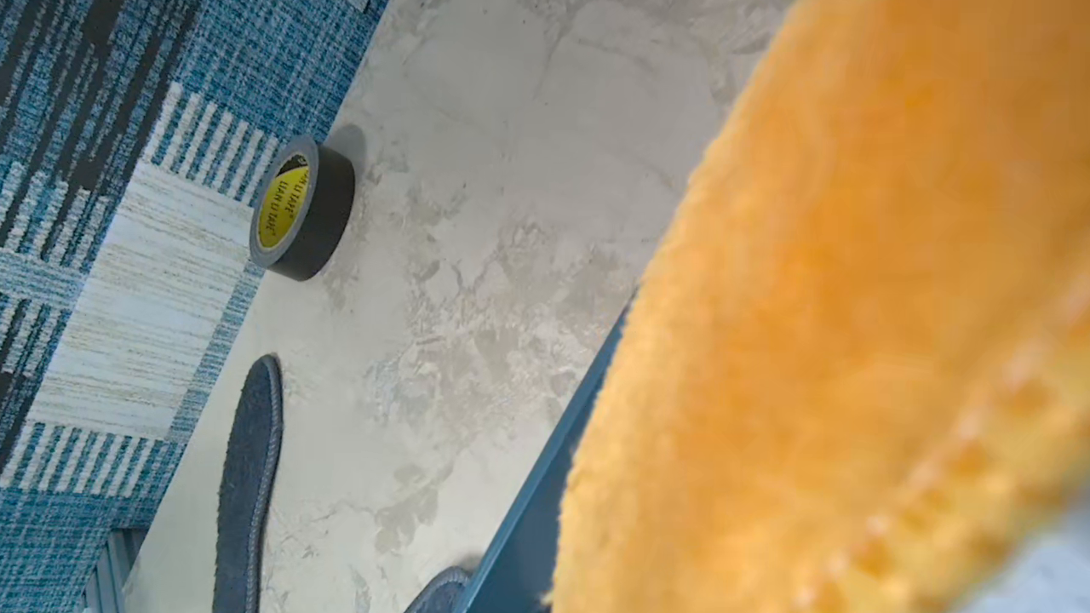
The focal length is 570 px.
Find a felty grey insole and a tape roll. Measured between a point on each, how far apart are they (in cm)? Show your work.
Felty grey insole: pixel (256, 430), depth ~ 45.1 cm
Tape roll: pixel (301, 207), depth ~ 44.0 cm
Gap in the image plane ~ 16.6 cm
Depth gap = 45.1 - 44.0 = 1.1 cm
Straight-line distance = sqrt(gap in the image plane**2 + depth gap**2) = sqrt(16.6**2 + 1.1**2) = 16.6 cm
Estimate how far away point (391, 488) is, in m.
0.342
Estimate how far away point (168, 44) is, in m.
0.482
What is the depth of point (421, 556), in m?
0.313
